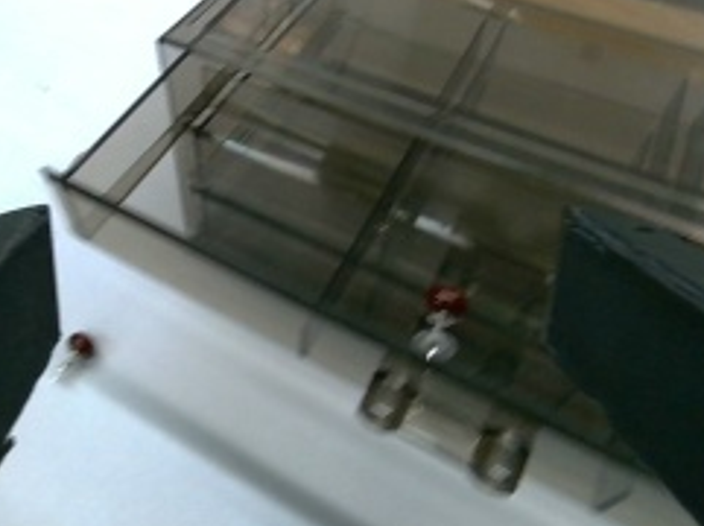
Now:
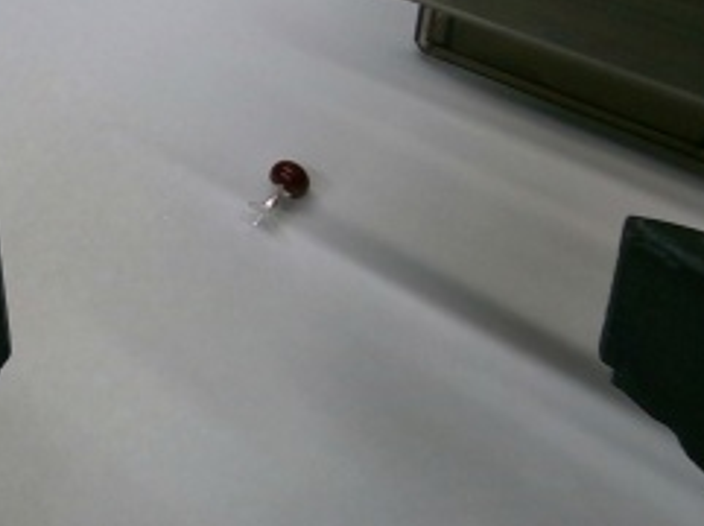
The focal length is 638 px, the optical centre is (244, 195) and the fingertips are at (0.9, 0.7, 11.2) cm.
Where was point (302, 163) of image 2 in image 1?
[89, 335]
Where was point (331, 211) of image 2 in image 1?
[113, 367]
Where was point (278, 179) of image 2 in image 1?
[74, 347]
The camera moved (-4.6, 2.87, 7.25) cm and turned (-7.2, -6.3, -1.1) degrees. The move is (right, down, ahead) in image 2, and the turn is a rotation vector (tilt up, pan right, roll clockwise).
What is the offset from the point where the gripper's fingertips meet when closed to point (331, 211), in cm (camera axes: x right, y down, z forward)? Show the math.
Same point in image 1: (113, 367)
Lens distortion: small
With the camera's turn undone = (113, 367) rotated by (7.2, 6.3, 1.1) degrees = (185, 280)
Disparity in x = 185 − 331 = -146 px
Pixels from centre = 185 − 244 = -59 px
Depth = (focal length × move right − pixels from centre × move ahead) ÷ disparity = (638 × (-4.6) − (-59) × 7.25) ÷ (-146) = (-2934.8 − (-427.75)) ÷ (-146) = -2507.05 ÷ (-146) = 17.2 cm
Right of the camera = (x − centre x) × depth ÷ focal length = (331 − 244) × 17.2 ÷ 638 = 2.3 cm
Down from the camera = (y − centre y) × depth ÷ focal length = (211 − 195) × 17.2 ÷ 638 = 0.4 cm
From the fingertips = (right, down, depth) − fingertips = (2.3, 0.4, 17.2) − (0.9, 0.7, 11.2) = (1.4, -0.3, 6.0) cm
Would the fingertips close on that exact spot? no
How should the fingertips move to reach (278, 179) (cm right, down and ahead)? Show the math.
Same point in image 1: (74, 347)
Lens distortion: small
With the camera's turn undone = (74, 347) rotated by (7.2, 6.3, 1.1) degrees = (148, 259)
Disparity in x = 148 − 278 = -130 px
Pixels from centre = 148 − 244 = -96 px
Depth = (focal length × move right − pixels from centre × move ahead) ÷ disparity = (638 × (-4.6) − (-96) × 7.25) ÷ (-130) = (-2934.8 − (-696)) ÷ (-130) = -2238.8 ÷ (-130) = 17.2 cm
Right of the camera = (x − centre x) × depth ÷ focal length = (278 − 244) × 17.2 ÷ 638 = 0.9 cm
Down from the camera = (y − centre y) × depth ÷ focal length = (179 − 195) × 17.2 ÷ 638 = -0.4 cm
From the fingertips = (right, down, depth) − fingertips = (0.9, -0.4, 17.2) − (0.9, 0.7, 11.2) = (0.0, -1.1, 6.0) cm
Would the fingertips close on that exact spot? no
